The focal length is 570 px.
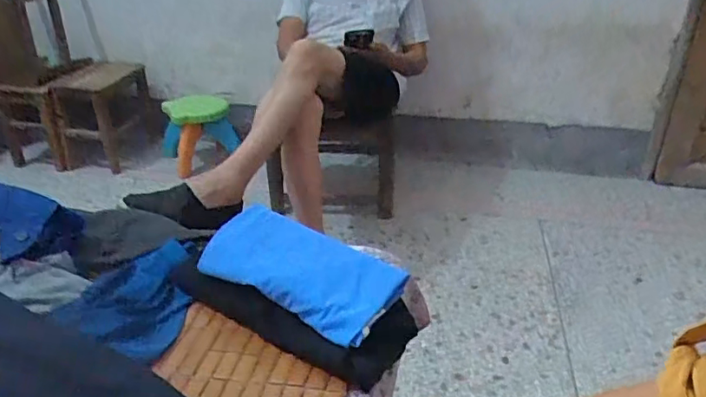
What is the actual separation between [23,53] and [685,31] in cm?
239.7

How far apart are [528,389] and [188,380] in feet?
2.779

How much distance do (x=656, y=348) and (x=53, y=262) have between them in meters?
1.320

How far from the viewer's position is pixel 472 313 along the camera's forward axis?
1.439m

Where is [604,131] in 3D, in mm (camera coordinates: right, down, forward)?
(934, -249, 2107)

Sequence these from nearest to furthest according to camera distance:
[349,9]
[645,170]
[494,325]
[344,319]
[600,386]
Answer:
[344,319]
[600,386]
[494,325]
[349,9]
[645,170]

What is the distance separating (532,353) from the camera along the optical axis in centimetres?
132.1

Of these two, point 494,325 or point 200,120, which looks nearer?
point 494,325

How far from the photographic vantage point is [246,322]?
2.260 ft

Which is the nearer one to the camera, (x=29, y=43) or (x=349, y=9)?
(x=349, y=9)

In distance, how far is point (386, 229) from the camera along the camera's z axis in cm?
180.6

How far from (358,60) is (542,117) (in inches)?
40.63

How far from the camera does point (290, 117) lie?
1423mm

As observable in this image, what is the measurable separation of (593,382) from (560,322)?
0.179 metres

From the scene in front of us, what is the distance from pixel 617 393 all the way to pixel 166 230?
0.715 m

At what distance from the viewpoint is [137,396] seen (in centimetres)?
55.8

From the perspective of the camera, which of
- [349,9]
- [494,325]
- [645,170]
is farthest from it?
[645,170]

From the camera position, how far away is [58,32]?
2.126 m

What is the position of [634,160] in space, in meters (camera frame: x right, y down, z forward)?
(1.053, -0.141, 2.126)

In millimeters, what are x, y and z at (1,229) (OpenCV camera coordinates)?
(-478, 42, 773)

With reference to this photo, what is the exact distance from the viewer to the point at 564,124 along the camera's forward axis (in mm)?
2268

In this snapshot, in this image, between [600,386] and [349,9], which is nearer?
[600,386]

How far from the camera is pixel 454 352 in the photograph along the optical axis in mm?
1300
